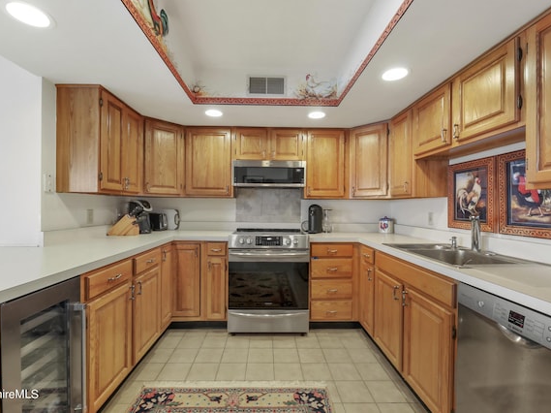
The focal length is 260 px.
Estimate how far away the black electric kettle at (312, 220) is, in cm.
291.8
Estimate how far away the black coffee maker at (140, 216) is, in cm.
268.8
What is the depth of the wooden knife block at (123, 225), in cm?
245.5
